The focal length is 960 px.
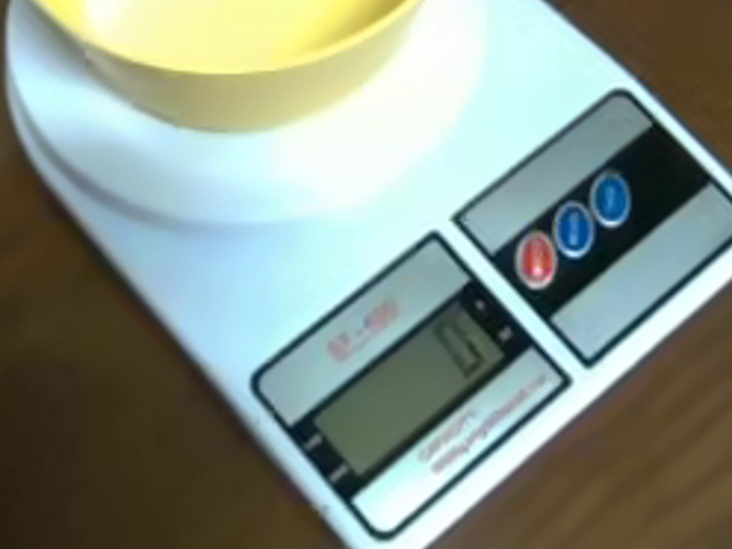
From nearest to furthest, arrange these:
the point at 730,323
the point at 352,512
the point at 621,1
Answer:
the point at 352,512
the point at 730,323
the point at 621,1

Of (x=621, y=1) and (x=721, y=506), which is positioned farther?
(x=621, y=1)

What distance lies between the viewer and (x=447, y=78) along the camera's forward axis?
0.923 ft

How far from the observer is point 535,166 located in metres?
0.281

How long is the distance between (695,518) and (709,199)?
90 millimetres

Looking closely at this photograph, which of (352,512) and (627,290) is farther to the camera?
(627,290)

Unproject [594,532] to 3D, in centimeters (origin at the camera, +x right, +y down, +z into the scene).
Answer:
(6.0, 6.9, 25.8)

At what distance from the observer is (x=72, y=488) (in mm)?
257

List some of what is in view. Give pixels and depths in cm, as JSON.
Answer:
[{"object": "grey display", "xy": [414, 388], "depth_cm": 25.5}]

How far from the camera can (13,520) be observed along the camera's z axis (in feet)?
0.827

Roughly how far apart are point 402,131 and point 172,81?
0.236 ft

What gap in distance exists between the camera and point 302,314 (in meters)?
0.258

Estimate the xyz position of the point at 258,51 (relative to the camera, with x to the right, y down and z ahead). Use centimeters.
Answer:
(-3.1, -6.2, 27.1)

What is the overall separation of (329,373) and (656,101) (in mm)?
126

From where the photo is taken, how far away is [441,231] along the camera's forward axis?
0.271 meters

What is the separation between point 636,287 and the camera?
272 millimetres

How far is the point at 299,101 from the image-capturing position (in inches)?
9.52

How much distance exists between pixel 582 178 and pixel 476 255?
0.040m
